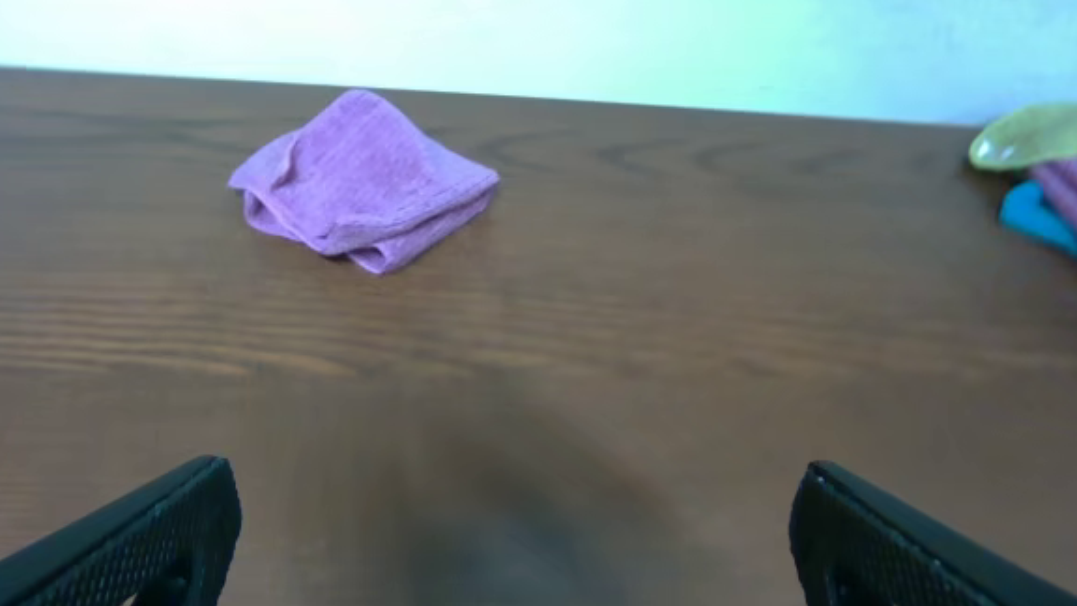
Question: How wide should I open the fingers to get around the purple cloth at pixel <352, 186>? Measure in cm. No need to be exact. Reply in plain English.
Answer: The purple cloth at pixel <352, 186> is approximately 14 centimetres in width.

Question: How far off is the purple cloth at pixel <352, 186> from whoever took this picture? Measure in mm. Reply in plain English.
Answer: The camera is separated from the purple cloth at pixel <352, 186> by 434 millimetres.

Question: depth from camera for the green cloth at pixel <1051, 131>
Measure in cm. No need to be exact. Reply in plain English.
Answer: The camera sees the green cloth at pixel <1051, 131> at a depth of 59 centimetres.

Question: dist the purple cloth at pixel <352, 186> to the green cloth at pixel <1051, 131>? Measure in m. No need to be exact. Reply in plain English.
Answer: The distance of the purple cloth at pixel <352, 186> from the green cloth at pixel <1051, 131> is about 0.67 metres.

